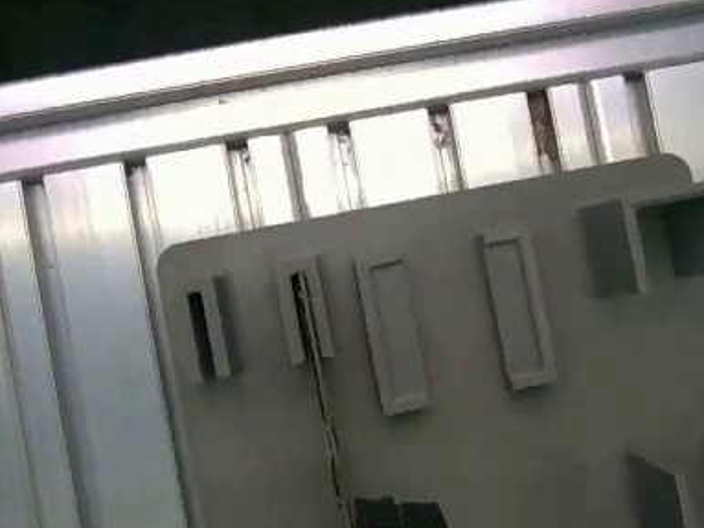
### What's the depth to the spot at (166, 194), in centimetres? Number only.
28.0

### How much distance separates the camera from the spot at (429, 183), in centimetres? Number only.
28.3

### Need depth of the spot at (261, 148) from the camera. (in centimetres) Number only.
28.2

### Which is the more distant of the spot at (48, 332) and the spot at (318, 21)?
spot at (318, 21)

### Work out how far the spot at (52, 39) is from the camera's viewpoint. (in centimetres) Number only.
109.2

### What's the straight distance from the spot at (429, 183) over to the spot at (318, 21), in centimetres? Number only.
89.6

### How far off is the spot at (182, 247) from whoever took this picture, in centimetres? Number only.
27.2

